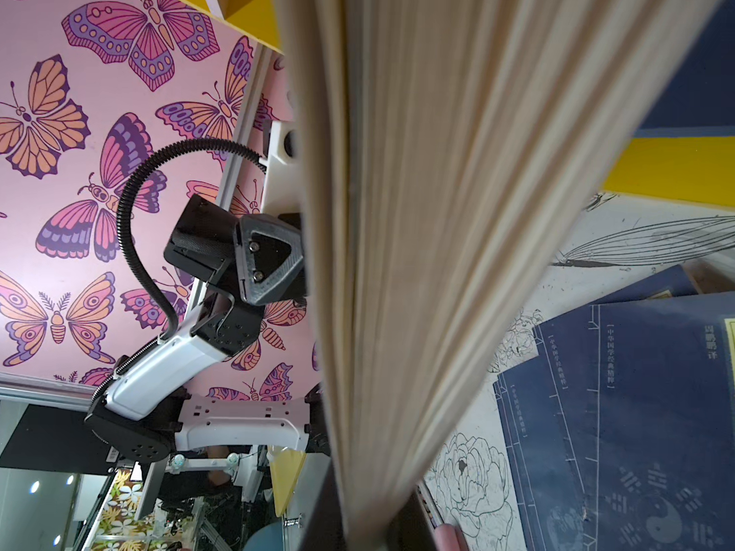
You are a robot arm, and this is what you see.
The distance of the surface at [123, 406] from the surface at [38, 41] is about 24.4 inches.
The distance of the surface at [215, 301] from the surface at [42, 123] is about 22.5 inches.
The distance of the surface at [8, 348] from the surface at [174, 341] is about 24.5 inches.
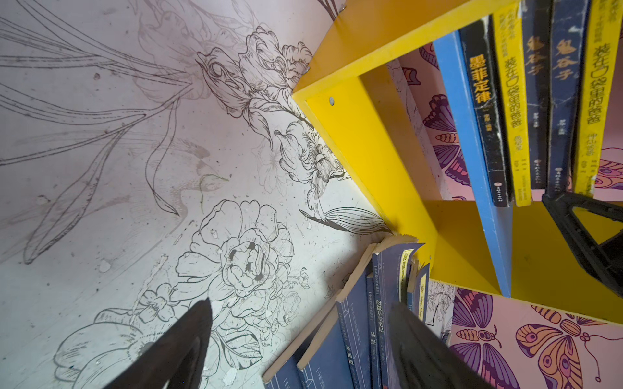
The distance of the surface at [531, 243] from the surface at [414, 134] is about 11.6 inches.
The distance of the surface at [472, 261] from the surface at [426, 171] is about 7.9 inches.
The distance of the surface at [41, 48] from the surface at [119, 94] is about 1.4 inches.
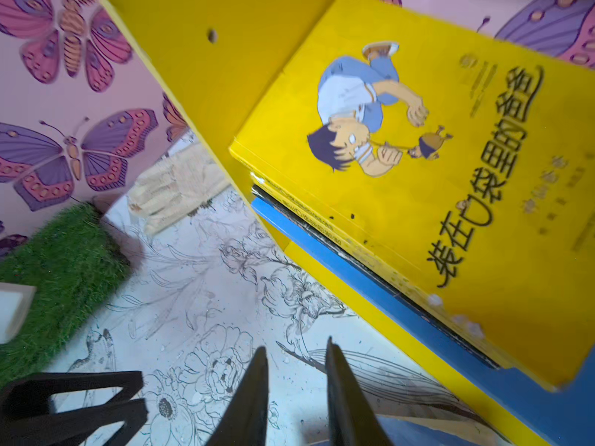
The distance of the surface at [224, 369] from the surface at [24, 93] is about 18.4 inches.
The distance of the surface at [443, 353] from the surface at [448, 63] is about 6.9 inches.
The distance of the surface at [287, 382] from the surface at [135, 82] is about 21.0 inches.
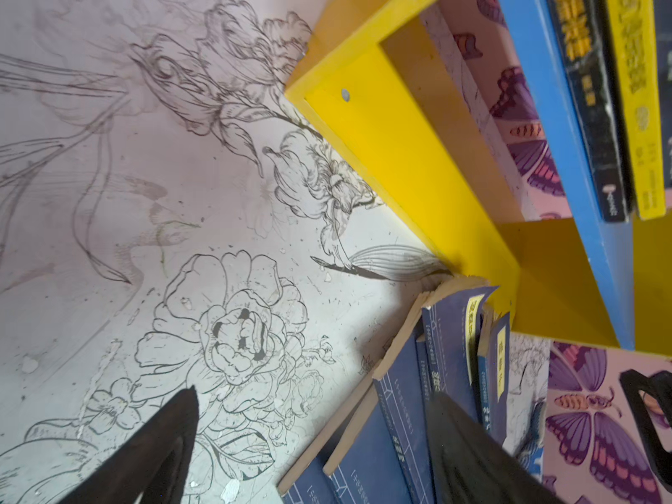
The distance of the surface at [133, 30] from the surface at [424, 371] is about 12.0 inches.
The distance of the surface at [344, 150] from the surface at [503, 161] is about 16.3 inches.
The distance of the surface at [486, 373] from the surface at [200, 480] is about 10.9 inches.
